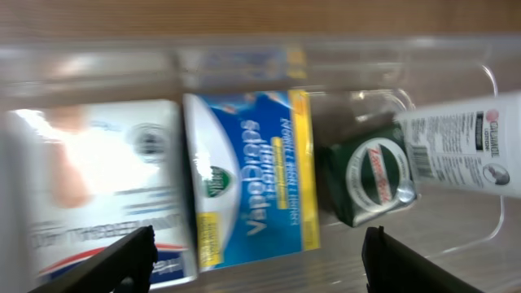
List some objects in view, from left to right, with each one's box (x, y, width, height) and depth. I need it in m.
clear plastic bin: [0, 37, 521, 256], 0.262 m
blue and yellow box: [184, 90, 136, 181], 0.169 m
dark green box: [320, 124, 96, 103], 0.192 m
white bottle: [396, 92, 125, 106], 0.162 m

